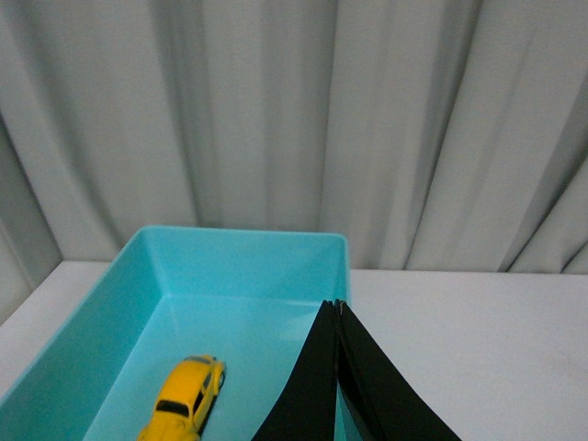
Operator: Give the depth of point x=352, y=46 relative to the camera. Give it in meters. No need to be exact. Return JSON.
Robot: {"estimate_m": 0.33}
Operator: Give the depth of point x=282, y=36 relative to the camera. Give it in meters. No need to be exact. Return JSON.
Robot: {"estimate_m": 0.34}
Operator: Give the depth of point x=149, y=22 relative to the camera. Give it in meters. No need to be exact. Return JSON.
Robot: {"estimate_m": 0.33}
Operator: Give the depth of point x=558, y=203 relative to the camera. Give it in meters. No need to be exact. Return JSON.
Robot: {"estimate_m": 0.43}
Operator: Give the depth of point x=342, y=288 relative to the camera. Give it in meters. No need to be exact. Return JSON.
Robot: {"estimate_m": 0.37}
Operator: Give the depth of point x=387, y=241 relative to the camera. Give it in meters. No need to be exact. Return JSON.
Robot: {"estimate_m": 0.48}
